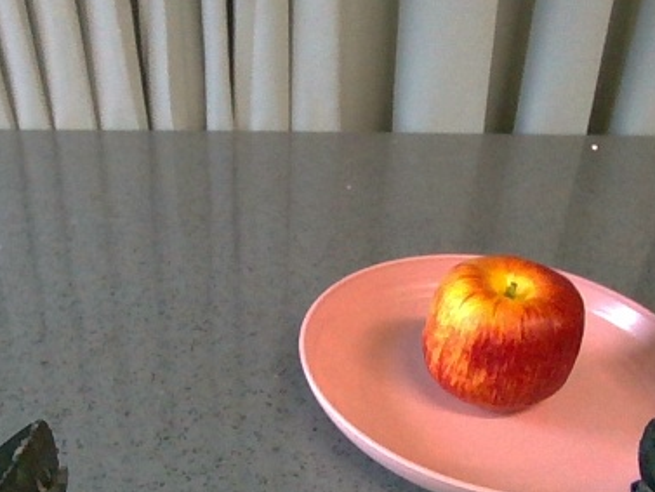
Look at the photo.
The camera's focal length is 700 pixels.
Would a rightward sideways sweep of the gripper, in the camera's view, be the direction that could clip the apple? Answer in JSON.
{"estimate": "yes"}

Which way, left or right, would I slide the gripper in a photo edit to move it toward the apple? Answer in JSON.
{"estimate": "right"}

